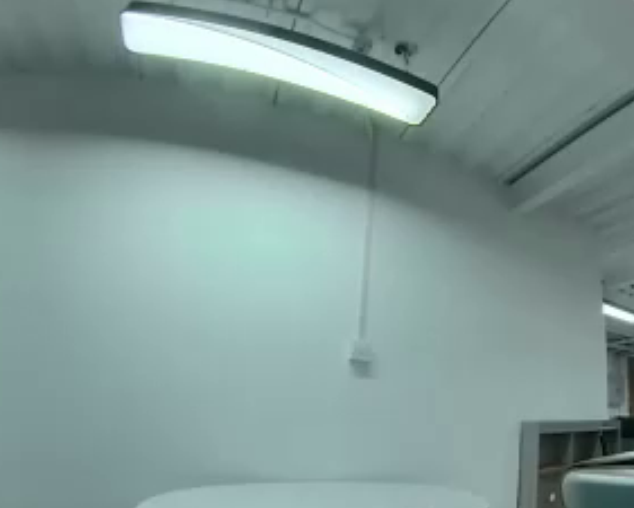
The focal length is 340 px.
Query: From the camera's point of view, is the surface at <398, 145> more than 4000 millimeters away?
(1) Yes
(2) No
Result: 2
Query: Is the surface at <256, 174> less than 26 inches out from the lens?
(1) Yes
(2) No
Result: 2
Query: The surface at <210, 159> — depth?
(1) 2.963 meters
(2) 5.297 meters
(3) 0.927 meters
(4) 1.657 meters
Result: 4
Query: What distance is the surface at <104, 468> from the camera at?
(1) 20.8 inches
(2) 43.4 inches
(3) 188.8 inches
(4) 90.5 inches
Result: 2
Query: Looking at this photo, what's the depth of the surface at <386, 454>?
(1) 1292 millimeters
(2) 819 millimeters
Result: 1
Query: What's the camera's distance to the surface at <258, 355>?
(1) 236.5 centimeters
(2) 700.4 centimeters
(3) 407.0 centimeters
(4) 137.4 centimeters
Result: 4
